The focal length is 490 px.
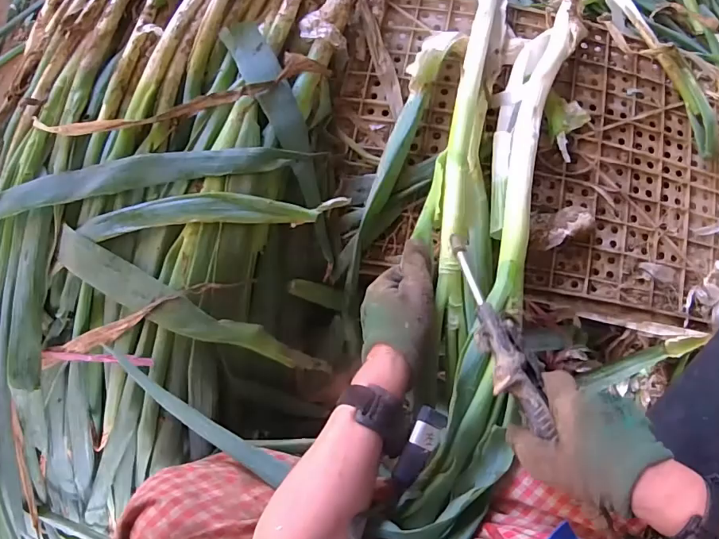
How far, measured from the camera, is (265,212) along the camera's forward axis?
0.501 meters

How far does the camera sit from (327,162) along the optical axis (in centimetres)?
56.9

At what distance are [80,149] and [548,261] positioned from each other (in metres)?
0.584

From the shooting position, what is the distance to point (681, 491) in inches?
10.25

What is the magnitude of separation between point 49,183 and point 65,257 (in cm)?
8.9

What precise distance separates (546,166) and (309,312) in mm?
338

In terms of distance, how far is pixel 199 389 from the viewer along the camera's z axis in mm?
497

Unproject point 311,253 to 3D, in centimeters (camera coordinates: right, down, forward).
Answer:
(-5.7, -1.9, 58.0)

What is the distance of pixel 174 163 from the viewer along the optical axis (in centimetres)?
49.2

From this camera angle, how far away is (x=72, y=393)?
49.4 centimetres

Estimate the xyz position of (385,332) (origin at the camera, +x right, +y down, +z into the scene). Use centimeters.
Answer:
(2.3, 5.7, 43.5)

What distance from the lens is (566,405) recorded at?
1.082ft

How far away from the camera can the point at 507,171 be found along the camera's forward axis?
517 mm

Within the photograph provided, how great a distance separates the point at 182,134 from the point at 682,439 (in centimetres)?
61.6

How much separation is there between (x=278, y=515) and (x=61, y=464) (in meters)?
0.409

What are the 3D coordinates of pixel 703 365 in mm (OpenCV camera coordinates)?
(349, 86, 401)

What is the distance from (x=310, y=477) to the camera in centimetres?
35.4

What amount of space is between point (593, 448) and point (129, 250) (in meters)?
0.486
